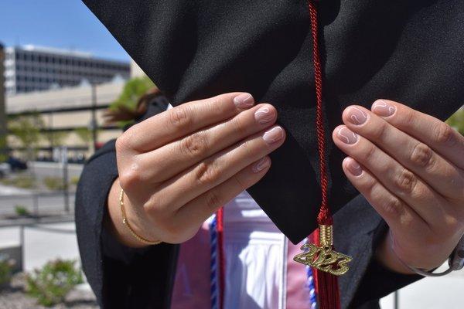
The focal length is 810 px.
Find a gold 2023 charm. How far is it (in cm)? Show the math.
Location: (324, 254)
Endpoints: (305, 244), (348, 269)
Apparent size = √((348 - 305)² + (269 - 244)²) = 50 px
Physical size ≈ 3.0 cm
Distance = focal length × physical size / apparent size = 810 × 3.0 / 50 = 48.6 cm
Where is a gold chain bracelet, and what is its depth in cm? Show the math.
Location: (128, 225)
Endpoints: (119, 193), (146, 244)
Apparent size = √((146 - 119)² + (244 - 193)²) = 58 px
Physical size ≈ 3.9 cm
Distance = focal length × physical size / apparent size = 810 × 3.9 / 58 = 54.5 cm
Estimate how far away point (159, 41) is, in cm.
51.6
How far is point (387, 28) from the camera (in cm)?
50.9
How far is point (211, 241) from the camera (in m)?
0.64
